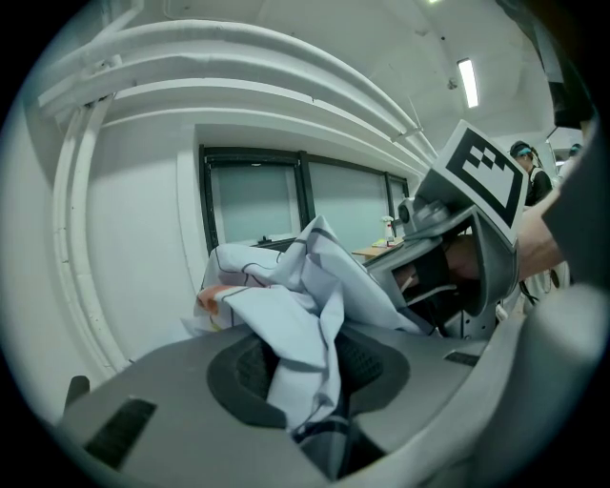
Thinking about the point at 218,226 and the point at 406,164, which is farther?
the point at 406,164

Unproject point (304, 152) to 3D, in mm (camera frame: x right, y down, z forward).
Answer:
(29, -882, 1295)

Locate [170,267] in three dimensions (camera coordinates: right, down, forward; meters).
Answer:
(-0.713, 0.144, 0.615)

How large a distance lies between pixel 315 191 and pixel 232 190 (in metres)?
0.823

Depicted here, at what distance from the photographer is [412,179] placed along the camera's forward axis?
8.130 ft

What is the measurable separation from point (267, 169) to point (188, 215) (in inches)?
32.30

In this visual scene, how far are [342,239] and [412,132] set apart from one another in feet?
4.964

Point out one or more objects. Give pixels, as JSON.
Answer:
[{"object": "tablecloth", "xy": [285, 310]}]

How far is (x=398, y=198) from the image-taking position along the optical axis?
2456mm

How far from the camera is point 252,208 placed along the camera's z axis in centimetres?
117.5

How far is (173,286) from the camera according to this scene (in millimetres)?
622

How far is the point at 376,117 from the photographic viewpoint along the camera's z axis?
1015 mm

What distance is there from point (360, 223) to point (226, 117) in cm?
179.5

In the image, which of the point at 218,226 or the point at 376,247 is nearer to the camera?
the point at 218,226

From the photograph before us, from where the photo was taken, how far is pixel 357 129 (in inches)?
48.75

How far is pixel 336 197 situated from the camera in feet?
5.276

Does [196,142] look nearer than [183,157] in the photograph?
No

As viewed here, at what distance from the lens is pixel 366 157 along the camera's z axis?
5.056 ft
